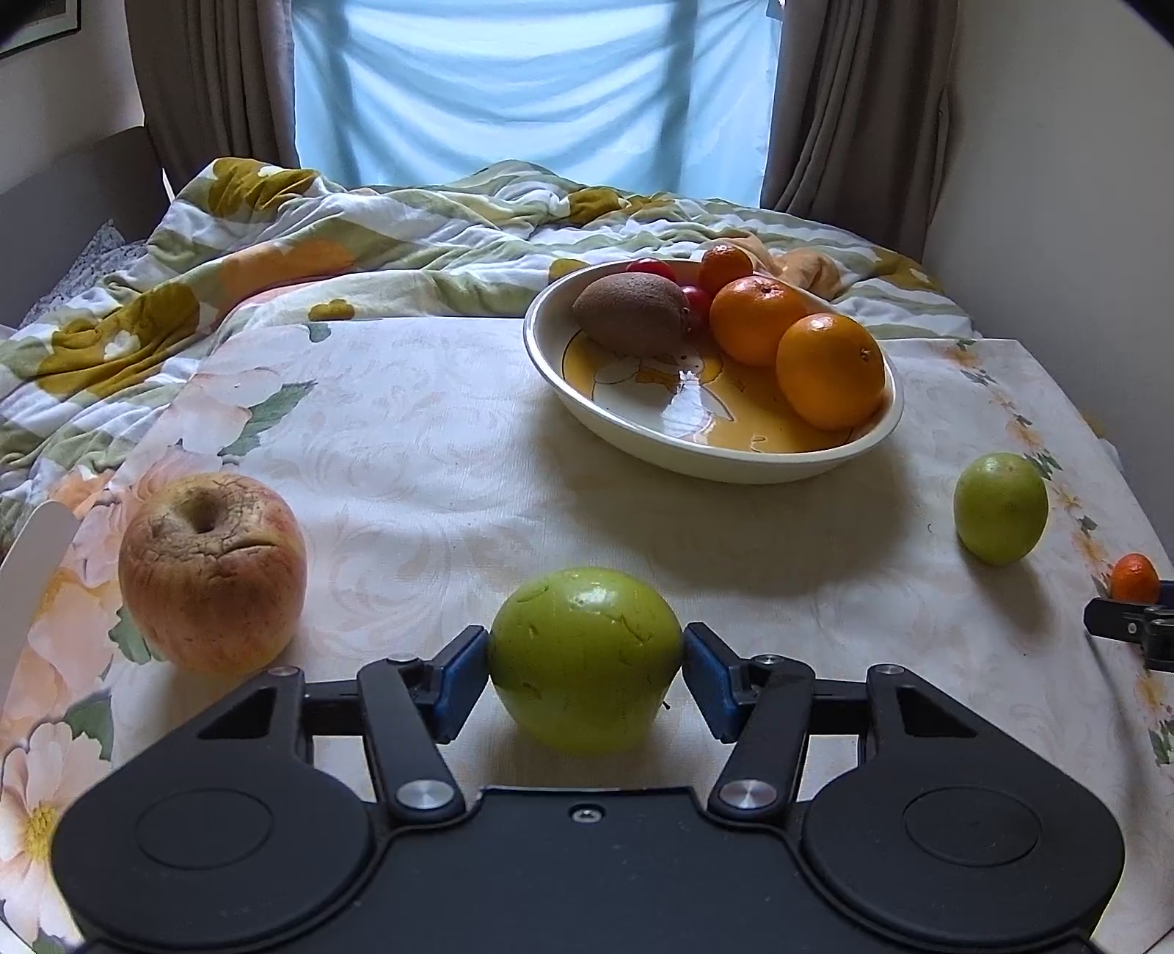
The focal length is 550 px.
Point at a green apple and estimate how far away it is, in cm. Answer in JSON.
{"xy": [584, 657], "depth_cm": 12.2}
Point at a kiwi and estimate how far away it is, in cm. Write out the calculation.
Location: (632, 312)
Edges: (573, 315), (689, 315)
Size in the image = 689 - 573 = 116 px
True size ≈ 6.2 cm
Distance = focal length · true size / size in the image = 550 · 6.2 / 116 = 29.4 cm
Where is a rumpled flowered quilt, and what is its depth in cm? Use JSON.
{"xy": [329, 235], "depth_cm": 71.9}
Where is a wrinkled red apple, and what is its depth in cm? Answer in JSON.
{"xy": [210, 573], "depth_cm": 13.0}
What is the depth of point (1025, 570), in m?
0.209
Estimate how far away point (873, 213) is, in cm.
114.4
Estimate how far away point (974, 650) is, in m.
0.181
